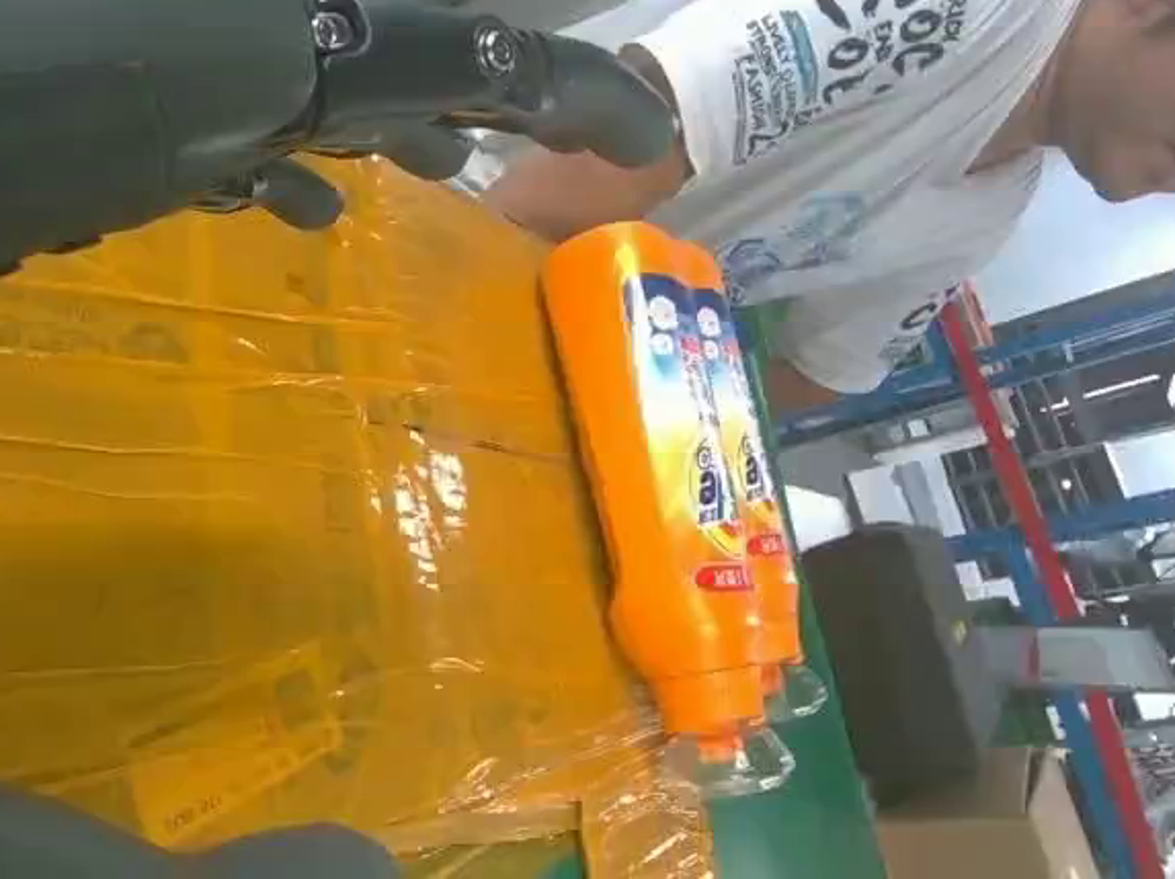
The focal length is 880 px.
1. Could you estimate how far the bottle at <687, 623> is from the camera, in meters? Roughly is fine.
about 0.43 meters
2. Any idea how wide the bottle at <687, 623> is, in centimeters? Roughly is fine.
about 7 centimeters
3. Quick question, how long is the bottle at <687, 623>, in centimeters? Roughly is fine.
about 30 centimeters
